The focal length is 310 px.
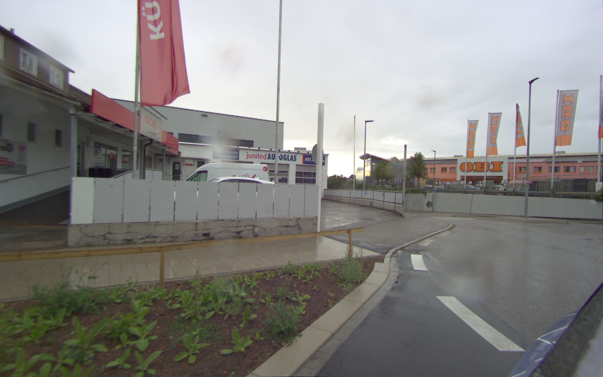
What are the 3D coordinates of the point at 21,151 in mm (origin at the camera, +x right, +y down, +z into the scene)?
(-8808, -1017, 9952)

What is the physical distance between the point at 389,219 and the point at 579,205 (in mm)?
18679

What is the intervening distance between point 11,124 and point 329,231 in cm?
1035

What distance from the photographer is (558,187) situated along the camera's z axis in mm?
26992

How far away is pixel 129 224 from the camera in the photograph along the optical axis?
664 cm

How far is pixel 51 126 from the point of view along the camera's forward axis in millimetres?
11439

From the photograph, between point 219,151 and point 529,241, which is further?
point 219,151

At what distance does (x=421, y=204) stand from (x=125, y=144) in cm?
3977

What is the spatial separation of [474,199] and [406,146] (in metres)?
22.5

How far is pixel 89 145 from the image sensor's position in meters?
16.3

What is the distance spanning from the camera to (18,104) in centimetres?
980

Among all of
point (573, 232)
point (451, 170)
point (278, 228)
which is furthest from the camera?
point (451, 170)

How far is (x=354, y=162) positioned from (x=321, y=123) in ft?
57.5

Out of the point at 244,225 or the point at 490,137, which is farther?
the point at 490,137

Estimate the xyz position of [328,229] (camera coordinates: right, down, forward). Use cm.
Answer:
(106, 147, 1078)

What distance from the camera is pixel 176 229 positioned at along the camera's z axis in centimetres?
715

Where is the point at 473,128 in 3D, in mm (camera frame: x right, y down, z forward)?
(20833, -6426, 36839)

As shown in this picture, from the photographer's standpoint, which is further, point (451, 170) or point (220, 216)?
point (451, 170)

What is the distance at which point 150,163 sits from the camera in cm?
2672

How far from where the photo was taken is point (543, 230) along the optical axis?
12873 millimetres

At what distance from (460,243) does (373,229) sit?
298cm

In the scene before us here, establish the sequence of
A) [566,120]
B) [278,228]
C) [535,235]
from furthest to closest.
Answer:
[566,120], [535,235], [278,228]

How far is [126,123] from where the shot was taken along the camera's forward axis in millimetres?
10246
